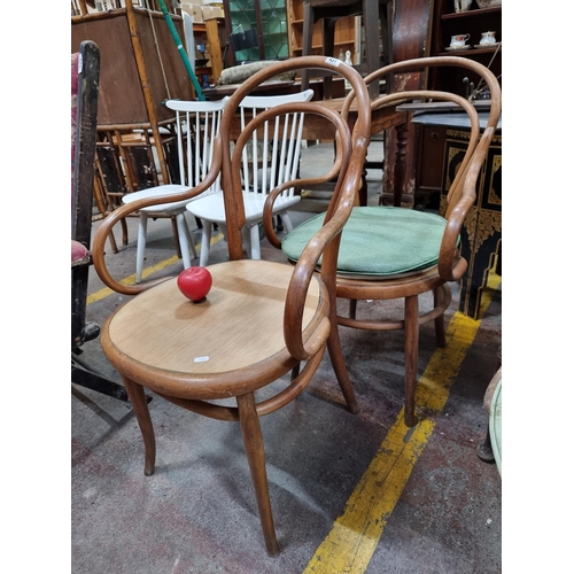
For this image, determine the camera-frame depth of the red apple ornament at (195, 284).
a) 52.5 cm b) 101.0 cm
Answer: b
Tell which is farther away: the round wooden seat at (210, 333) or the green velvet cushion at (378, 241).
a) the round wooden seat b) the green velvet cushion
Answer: b
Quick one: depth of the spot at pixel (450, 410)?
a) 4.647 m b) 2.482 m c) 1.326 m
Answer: c
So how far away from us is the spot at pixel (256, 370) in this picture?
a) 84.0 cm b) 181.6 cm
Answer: a
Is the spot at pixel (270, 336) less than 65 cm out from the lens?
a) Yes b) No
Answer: b
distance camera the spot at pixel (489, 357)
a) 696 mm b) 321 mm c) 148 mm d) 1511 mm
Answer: d
